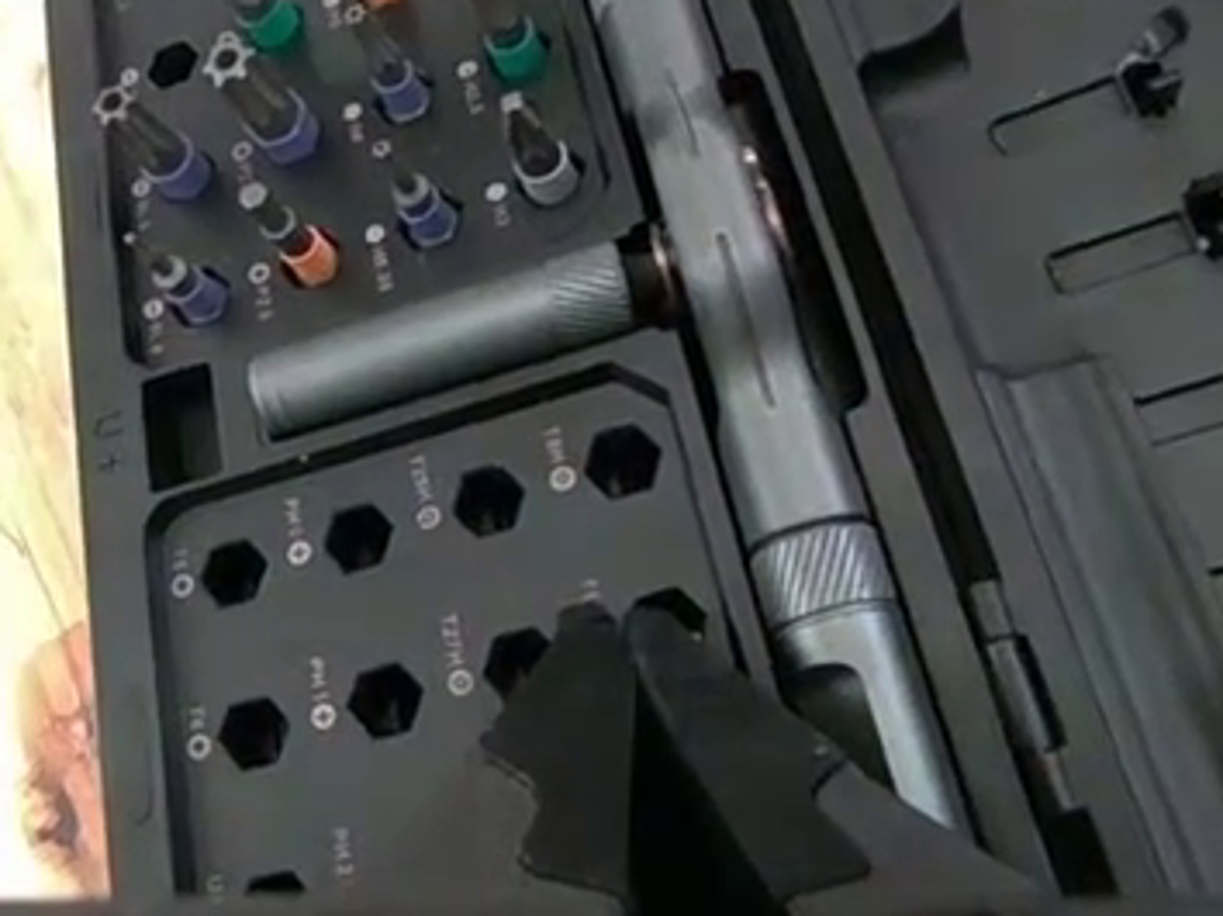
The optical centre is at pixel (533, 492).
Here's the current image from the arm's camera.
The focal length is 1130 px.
What would the coordinates of the metal ratchet handle be in the camera's reference frame (x forward, y right, z up), in mm?

(110, 22, 17)

where is the short metal bar relative to the camera? answer as x, y, z in mm, using x forward, y right, z up.

(116, -9, 16)

